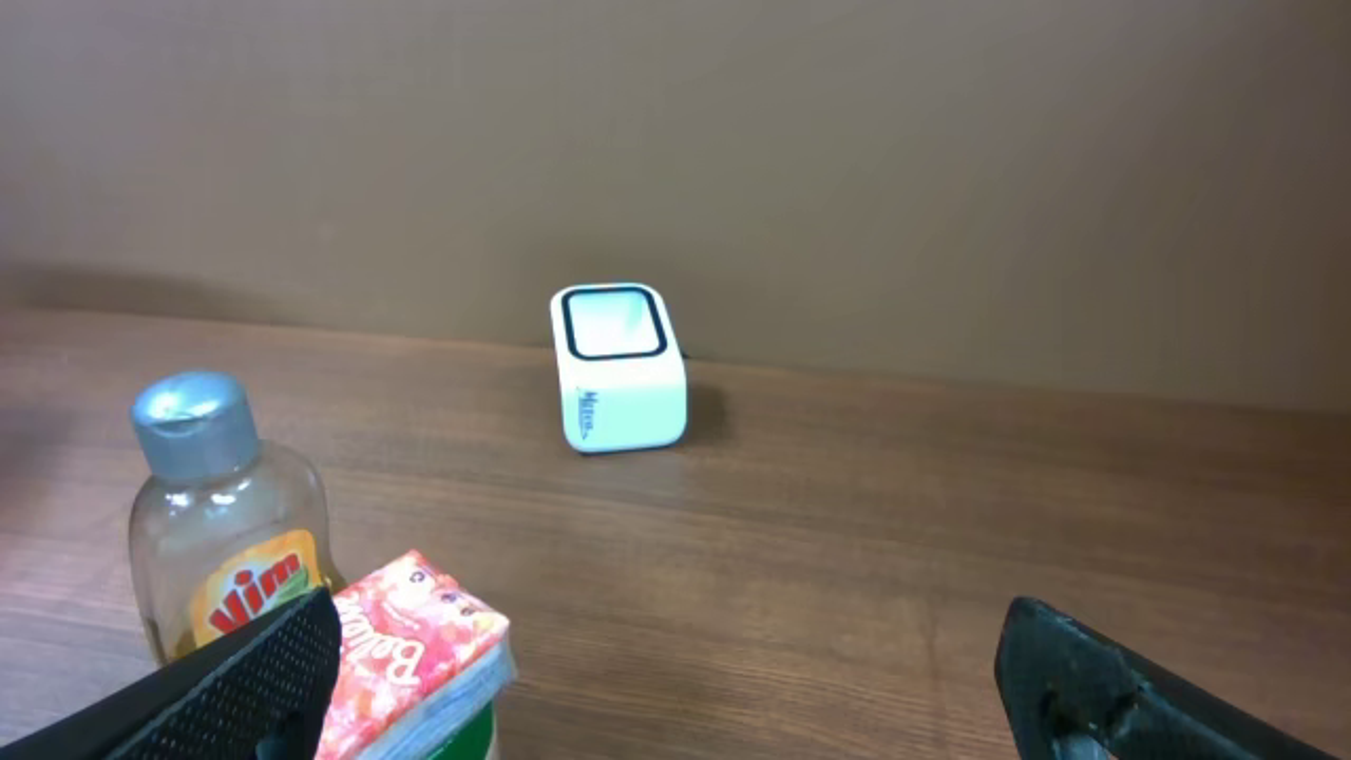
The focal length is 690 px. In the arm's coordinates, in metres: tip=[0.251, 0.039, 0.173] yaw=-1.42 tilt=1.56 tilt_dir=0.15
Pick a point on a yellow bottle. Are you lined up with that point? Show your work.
Yellow bottle: at (226, 539)
Going straight down, the gripper lands: below the picture
Error right in the picture ≈ -0.140 m
Error up in the picture ≈ 0.102 m
Picture right, in the arm's axes = (cos(yaw), sin(yaw)) = (cos(-1.42), sin(-1.42)) = (0.150, -0.989)
Picture up, in the arm's axes = (-sin(yaw), cos(yaw)) = (0.989, 0.150)
Move = error right · picture right + error up · picture up = -0.140 · (0.150, -0.989) + 0.102 · (0.989, 0.150) = (0.080, 0.154) m
New position = tip + move = (0.251, 0.039) + (0.080, 0.154) = (0.331, 0.193) m
Distance to move = √(0.080² + 0.154²) = 0.174 m
Lined up (within 0.02 m)? 0.174 ≥ 0.02, so no
